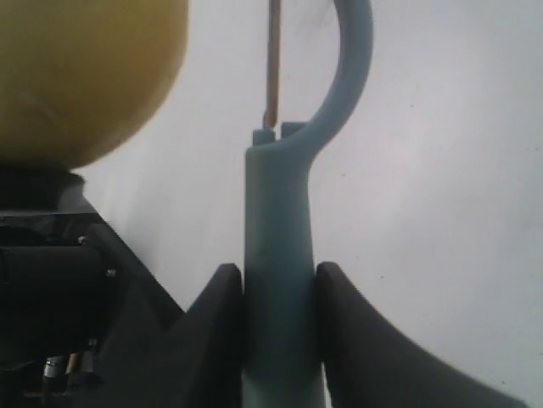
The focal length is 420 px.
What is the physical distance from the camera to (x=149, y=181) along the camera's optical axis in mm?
397

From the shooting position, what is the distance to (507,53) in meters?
0.19

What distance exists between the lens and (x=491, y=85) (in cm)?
19.1

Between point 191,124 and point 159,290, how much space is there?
0.15 m

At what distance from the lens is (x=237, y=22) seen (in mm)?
330

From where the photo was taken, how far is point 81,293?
382 millimetres

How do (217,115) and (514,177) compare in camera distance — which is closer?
(514,177)

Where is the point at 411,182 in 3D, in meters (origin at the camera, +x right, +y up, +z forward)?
(0.071, 0.002, 0.210)

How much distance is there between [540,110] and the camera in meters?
0.18

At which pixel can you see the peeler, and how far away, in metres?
(280, 246), 0.107 metres

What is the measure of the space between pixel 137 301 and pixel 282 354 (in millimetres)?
296

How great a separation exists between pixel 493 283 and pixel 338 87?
11.4 centimetres

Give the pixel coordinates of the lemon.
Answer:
(81, 72)

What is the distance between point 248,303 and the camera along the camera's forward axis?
107 millimetres

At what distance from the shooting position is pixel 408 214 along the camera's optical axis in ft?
0.69

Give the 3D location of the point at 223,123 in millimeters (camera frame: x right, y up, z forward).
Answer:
(-37, 49, 326)

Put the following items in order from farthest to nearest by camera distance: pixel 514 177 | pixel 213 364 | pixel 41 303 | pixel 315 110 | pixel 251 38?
pixel 41 303, pixel 251 38, pixel 315 110, pixel 514 177, pixel 213 364

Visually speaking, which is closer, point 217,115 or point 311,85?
point 311,85

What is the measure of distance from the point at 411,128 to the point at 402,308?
90mm
